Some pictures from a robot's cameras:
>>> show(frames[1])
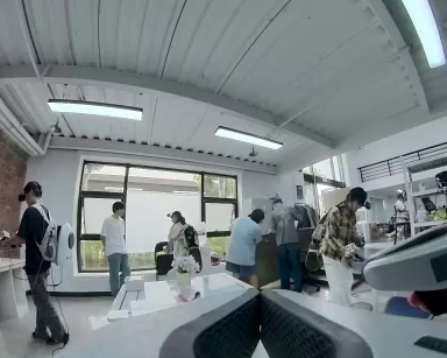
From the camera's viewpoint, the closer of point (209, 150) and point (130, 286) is point (130, 286).
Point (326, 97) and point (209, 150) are 2.58 m apart.
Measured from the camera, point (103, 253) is 3.07 m away.
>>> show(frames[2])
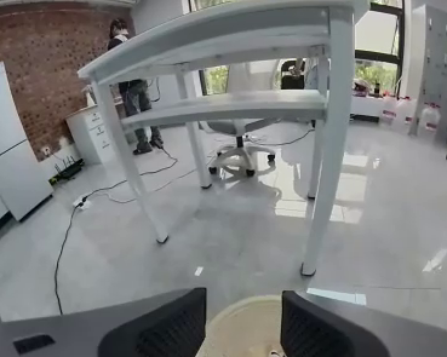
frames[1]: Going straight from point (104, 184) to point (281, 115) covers 3.59 m.
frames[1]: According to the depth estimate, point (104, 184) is 3.40 m from the camera.
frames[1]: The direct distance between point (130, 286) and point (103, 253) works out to 2.88 m.
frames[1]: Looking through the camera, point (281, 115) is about 2.64 m away.
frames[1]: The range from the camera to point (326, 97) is 2.13 m.
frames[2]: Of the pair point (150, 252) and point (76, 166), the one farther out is point (76, 166).
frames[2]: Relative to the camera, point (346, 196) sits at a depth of 0.93 m.
